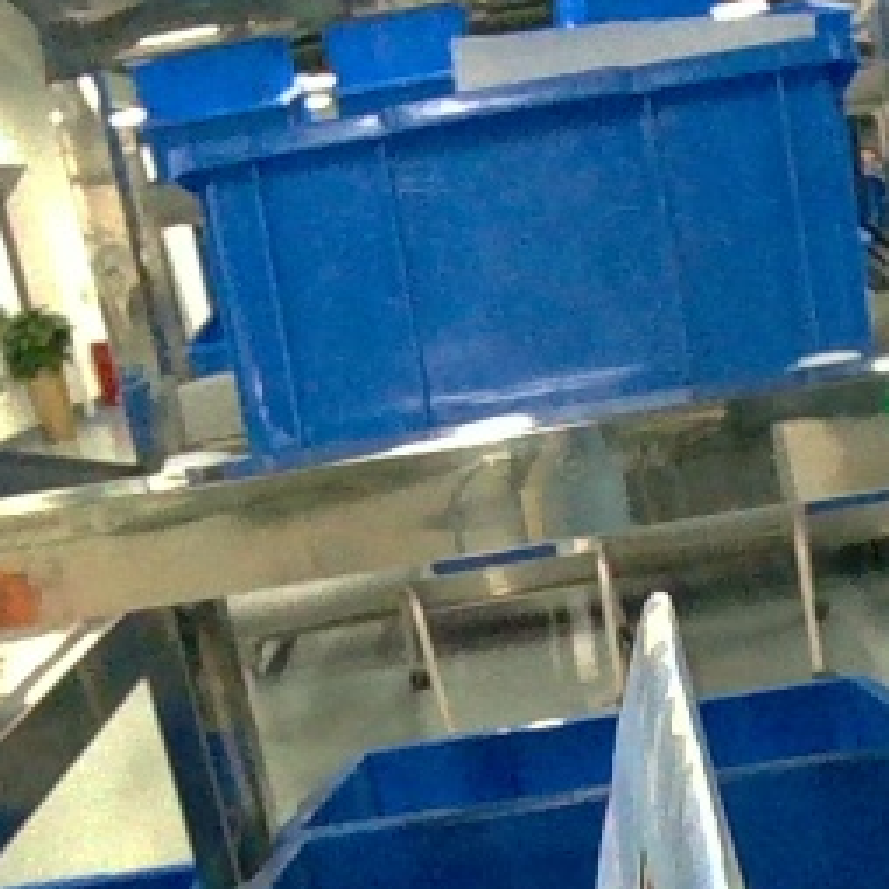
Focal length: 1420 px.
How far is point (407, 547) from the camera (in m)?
0.455
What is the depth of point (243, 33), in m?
1.100
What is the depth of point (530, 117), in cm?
70.0
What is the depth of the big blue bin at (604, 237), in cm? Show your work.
True size ≈ 32.5 cm
Edges: (219, 306), (853, 193)
Apparent size = sqrt((853 - 219)^2 + (306 - 193)^2) = 644 px
Distance = focal length * true size / apparent size = 1420 * 32.5 / 644 = 71.7 cm
